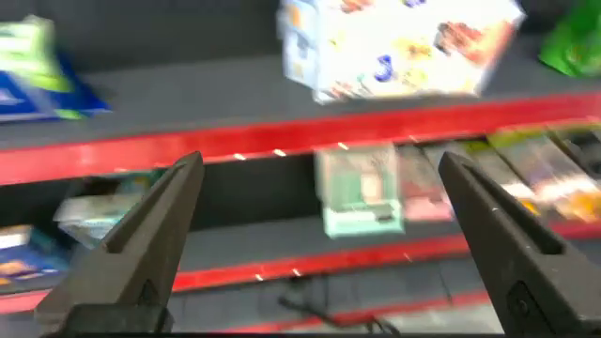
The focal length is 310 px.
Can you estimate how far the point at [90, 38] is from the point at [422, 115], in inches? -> 19.8
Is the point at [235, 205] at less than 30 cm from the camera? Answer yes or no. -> no
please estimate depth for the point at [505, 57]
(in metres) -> 0.432
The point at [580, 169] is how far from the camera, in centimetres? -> 73.2
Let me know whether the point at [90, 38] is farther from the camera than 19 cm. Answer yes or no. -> yes
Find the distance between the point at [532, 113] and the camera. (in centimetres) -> 39.0
